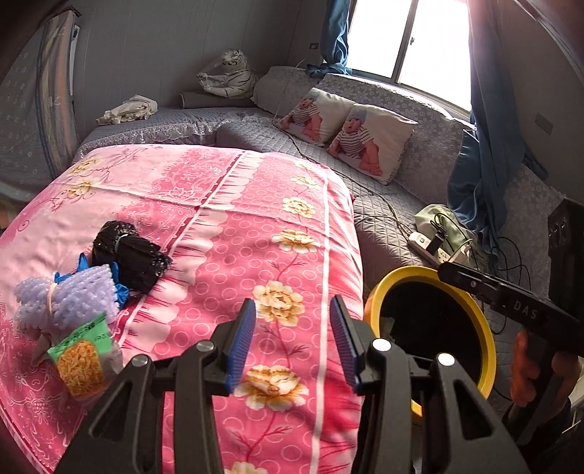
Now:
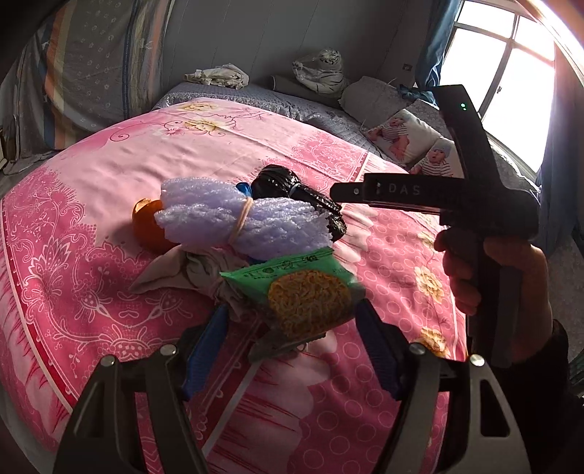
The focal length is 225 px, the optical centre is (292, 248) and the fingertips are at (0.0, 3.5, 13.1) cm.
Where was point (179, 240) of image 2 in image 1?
[36, 327]
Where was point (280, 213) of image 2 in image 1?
[72, 290]
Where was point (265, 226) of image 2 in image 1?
[61, 306]
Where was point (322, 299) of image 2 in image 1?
[81, 366]
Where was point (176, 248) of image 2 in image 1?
[41, 331]
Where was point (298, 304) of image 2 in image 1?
[70, 371]
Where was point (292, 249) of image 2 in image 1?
[82, 320]
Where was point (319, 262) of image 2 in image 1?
[91, 330]
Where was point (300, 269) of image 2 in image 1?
[78, 340]
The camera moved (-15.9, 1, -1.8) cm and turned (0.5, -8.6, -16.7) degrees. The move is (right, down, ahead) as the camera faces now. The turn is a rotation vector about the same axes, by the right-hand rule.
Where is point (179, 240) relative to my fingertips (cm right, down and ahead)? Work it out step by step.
Match in image 1: (36, 327)
Lens distortion: too large to triangulate
Depth ≈ 13.7 cm
Right of the camera ≈ -7.6 cm
Down from the camera ≈ -0.5 cm
From the fingertips = (right, down, depth) - fingertips = (-7.6, -0.5, 13.7) - (0.0, 3.5, 13.1) = (-7.6, -4.0, 0.6) cm
Would closing now pinch that exact spot? no
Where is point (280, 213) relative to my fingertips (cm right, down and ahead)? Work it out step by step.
Match in image 1: (72, 290)
Lens distortion: too large to triangulate
Depth ≈ 15.6 cm
Right of the camera = (x - centre x) × depth / focal length = (280 - 292) × 15.6 / 225 = -0.8 cm
Down from the camera = (y - centre y) × depth / focal length = (213 - 248) × 15.6 / 225 = -2.4 cm
From the fingertips = (right, down, depth) - fingertips = (-0.8, -2.4, 15.6) - (0.0, 3.5, 13.1) = (-0.8, -5.9, 2.5) cm
Would closing now pinch that exact spot? no
